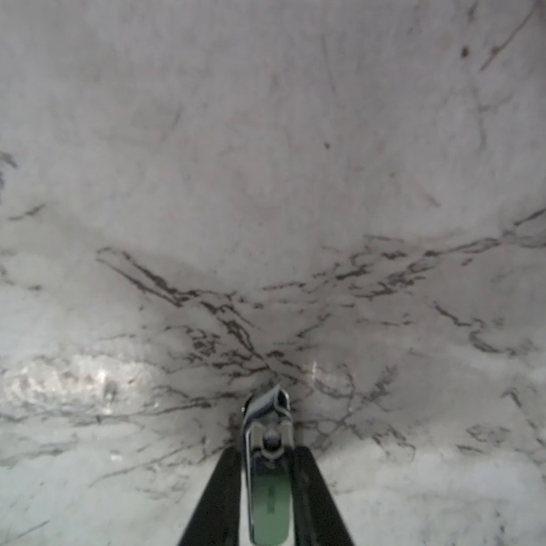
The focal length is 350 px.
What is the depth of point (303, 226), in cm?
8.0
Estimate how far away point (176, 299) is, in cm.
8.2
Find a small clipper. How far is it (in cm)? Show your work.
Position in the image: (268, 421)
Opposite edges: (245, 467), (291, 464)
Size in pixels = √((291 − 245)² + (467 − 464)²) = 46 px
Physical size ≈ 1.2 cm
Distance = focal length × physical size / size in pixels = 350 × 1.2 / 46 = 9.1 cm
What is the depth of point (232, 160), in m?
0.074
